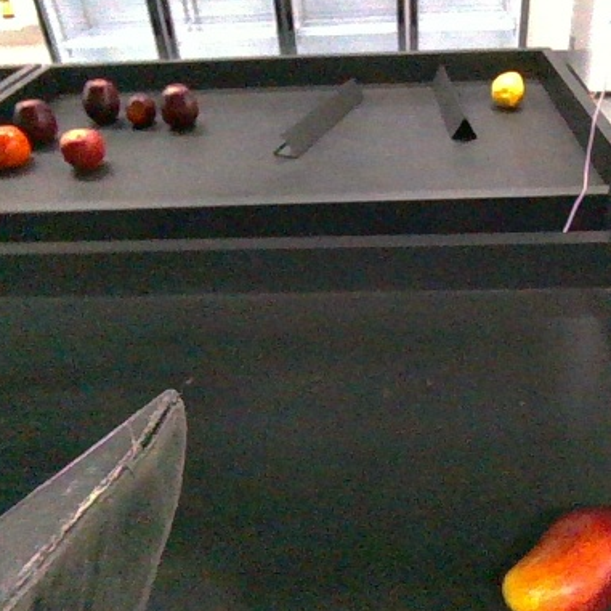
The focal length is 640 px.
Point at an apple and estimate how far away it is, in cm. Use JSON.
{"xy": [82, 146], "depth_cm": 112.3}
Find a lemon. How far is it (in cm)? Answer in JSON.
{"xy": [507, 87], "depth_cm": 135.1}
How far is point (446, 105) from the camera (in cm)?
135.1
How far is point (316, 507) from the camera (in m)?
0.552
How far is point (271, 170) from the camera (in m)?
1.125
